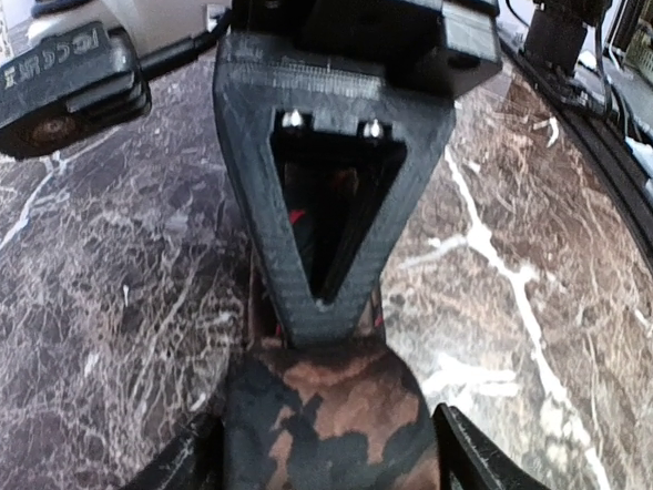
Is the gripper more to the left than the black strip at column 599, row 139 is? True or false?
true

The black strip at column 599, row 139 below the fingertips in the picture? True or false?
false

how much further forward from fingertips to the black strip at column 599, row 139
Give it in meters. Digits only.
0.202

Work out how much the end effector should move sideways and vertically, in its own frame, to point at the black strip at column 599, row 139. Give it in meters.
right: 0.231; up: 0.053

